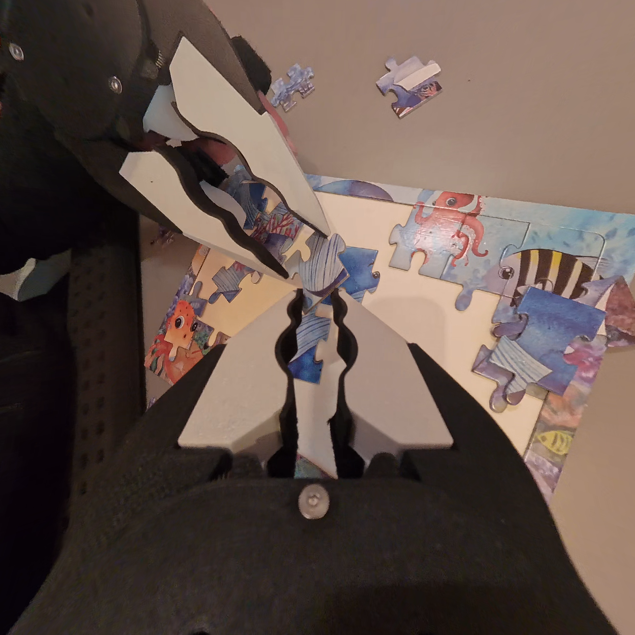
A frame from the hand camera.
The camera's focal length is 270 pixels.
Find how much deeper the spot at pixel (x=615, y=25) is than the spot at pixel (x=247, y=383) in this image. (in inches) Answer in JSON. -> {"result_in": 3.3}
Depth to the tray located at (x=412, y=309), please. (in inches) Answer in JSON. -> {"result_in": 6.8}
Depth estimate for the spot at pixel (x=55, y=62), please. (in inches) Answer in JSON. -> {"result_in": 4.6}
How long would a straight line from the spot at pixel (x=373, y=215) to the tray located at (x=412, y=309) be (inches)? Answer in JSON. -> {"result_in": 3.1}
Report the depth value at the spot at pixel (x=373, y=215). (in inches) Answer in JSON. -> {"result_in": 7.8}
